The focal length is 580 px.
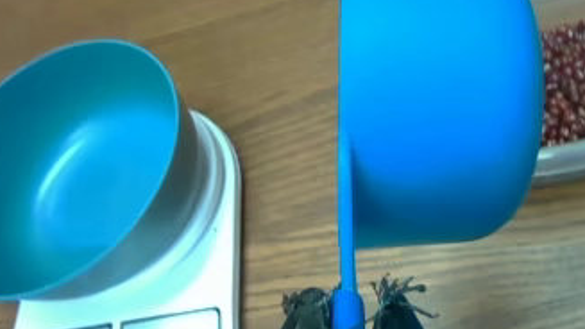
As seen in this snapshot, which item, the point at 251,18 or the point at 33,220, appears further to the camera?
the point at 251,18

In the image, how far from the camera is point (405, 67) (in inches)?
3.82

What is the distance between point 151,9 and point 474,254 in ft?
1.241

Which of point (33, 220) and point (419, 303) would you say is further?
point (33, 220)

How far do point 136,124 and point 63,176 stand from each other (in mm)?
65

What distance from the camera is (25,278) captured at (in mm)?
386

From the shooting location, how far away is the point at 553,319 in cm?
32.1

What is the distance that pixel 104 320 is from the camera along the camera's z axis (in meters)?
0.397

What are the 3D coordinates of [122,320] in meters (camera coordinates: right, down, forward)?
(-0.105, 0.097, 0.393)

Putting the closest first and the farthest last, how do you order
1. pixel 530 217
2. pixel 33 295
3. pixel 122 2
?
pixel 33 295, pixel 530 217, pixel 122 2

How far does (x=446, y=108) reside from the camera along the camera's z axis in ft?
0.319

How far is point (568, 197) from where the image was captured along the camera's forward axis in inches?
13.63

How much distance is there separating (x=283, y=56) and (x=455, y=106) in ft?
1.278

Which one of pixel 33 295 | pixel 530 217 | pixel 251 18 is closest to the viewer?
pixel 33 295

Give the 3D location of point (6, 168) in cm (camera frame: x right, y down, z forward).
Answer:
(-19.3, 0.1, 42.5)

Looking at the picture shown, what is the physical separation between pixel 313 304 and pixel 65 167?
39.2cm

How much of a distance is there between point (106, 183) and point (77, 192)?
22 mm

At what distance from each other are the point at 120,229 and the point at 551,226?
10.97 inches

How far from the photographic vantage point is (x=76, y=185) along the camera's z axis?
435mm

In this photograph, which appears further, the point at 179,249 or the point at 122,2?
the point at 122,2

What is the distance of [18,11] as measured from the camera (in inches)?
24.58

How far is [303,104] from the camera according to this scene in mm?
447

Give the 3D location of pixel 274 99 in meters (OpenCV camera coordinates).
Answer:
(-0.013, -0.052, 0.459)
